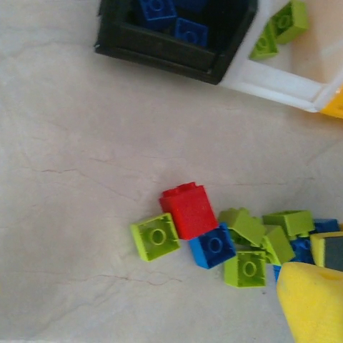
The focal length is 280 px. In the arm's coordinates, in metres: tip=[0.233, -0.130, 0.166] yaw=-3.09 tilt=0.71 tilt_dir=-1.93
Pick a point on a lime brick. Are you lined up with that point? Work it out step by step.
Lime brick: pixel (155, 236)
Spot straight below the gripper: (77, 247)
Error right in the image ≈ 0.062 m
Error up in the image ≈ 0.008 m
Image right, in the arm's axes = (cos(yaw), sin(yaw)) = (cos(-3.09), sin(-3.09)) = (-0.999, -0.052)
Image up, in the arm's axes = (-sin(yaw), cos(yaw)) = (0.052, -0.999)
Move = error right × image right + error up × image up = 0.062 × (-0.999, -0.052) + 0.008 × (0.052, -0.999) = (-0.062, -0.011) m
Goal = tip + move = (0.233, -0.130) + (-0.062, -0.011) = (0.171, -0.141) m
Distance to move = √((-0.062)² + (-0.011)²) = 0.063 m
Lined up (within 0.02 m)? 0.063 ≥ 0.02, so no
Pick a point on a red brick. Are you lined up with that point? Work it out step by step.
Red brick: pixel (190, 209)
Spot straight below the gripper: (77, 247)
Error right in the image ≈ 0.087 m
Error up in the image ≈ 0.030 m
Image right, in the arm's axes = (cos(yaw), sin(yaw)) = (cos(-3.09), sin(-3.09)) = (-0.999, -0.052)
Image up, in the arm's axes = (-sin(yaw), cos(yaw)) = (0.052, -0.999)
Move = error right × image right + error up × image up = 0.087 × (-0.999, -0.052) + 0.030 × (0.052, -0.999) = (-0.085, -0.034) m
Goal = tip + move = (0.233, -0.130) + (-0.085, -0.034) = (0.148, -0.164) m
Distance to move = √((-0.085)² + (-0.034)²) = 0.092 m
Lined up (within 0.02 m)? 0.092 ≥ 0.02, so no
